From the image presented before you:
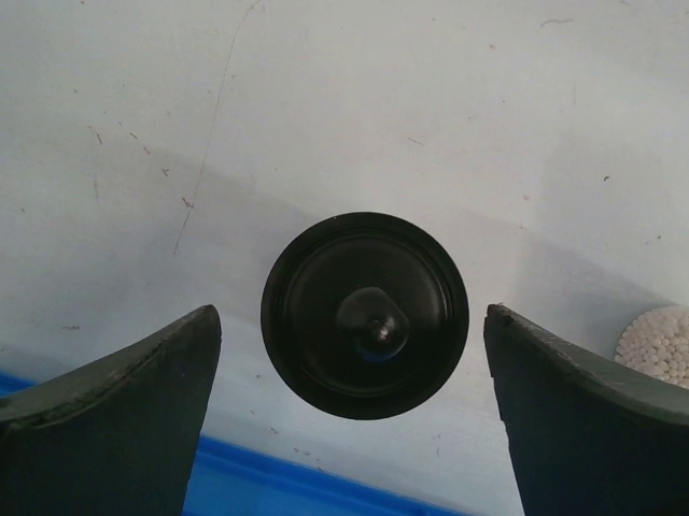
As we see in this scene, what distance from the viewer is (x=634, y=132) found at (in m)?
0.250

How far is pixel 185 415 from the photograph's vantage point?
0.117 m

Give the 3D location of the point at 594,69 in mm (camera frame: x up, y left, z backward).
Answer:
(105, -139, -252)

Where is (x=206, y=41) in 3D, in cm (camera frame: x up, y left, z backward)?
(11.8, 7.5, -25.2)

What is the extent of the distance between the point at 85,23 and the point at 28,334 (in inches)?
6.67

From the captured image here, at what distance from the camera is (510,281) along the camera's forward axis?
0.245 metres

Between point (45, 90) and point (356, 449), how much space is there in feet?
0.829

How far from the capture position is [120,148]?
249 mm

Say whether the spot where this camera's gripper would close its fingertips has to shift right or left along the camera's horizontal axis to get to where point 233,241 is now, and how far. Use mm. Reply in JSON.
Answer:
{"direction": "left", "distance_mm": 61}

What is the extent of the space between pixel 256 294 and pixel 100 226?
0.295 ft

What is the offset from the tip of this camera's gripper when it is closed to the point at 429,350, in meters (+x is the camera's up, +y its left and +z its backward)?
(-0.009, -0.023, 0.014)

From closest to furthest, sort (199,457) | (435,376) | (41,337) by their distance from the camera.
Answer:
(435,376)
(199,457)
(41,337)

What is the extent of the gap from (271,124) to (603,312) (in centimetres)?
20.5

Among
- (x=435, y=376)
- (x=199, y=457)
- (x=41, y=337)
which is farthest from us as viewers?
(x=41, y=337)

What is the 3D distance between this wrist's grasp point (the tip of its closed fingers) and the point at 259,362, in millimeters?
110

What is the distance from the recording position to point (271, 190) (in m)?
0.248

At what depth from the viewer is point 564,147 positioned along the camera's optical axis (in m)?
0.249

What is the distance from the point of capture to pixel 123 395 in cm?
8.7

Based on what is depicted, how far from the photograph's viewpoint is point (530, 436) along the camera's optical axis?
0.109 metres

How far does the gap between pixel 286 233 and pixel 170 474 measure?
15.2 centimetres

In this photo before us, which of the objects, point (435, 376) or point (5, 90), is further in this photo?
point (5, 90)

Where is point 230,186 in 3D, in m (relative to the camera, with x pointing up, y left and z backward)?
(0.038, 0.060, -0.248)

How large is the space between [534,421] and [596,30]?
0.795 feet

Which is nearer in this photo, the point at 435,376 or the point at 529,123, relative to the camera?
the point at 435,376

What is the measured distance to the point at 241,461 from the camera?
0.225 m

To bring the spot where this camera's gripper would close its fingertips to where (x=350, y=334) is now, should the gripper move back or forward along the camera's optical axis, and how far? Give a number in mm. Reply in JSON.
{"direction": "back", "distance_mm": 45}
